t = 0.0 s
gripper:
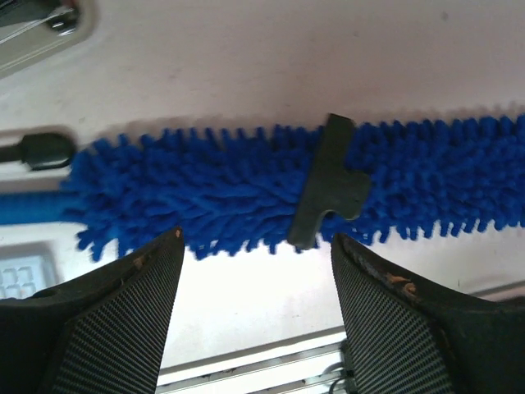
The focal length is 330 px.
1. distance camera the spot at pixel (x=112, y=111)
246 millimetres.
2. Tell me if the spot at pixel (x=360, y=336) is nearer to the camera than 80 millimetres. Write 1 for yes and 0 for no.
0
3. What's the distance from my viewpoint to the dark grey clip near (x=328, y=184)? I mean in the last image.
It's roughly 230 millimetres from the lens.
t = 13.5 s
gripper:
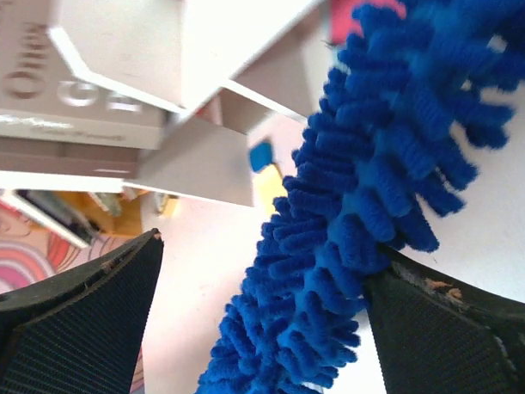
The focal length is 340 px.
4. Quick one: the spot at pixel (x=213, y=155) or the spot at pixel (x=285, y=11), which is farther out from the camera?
the spot at pixel (x=213, y=155)
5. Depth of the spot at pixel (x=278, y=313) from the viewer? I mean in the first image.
Around 291 millimetres.
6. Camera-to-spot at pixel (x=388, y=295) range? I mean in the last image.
Somewhere near 112 millimetres.
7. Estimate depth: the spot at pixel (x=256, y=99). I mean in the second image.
Roughly 321 millimetres from the viewpoint.
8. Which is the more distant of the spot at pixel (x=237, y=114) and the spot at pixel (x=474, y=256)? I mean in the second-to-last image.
The spot at pixel (x=474, y=256) sits farther back.
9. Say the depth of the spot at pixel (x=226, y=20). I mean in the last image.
The spot at pixel (x=226, y=20) sits about 290 millimetres away.
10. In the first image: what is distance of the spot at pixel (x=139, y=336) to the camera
Maybe 97 millimetres.
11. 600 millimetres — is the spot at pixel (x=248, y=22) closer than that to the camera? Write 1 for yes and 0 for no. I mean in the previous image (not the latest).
1
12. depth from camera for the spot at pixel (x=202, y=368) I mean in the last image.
642 millimetres from the camera.
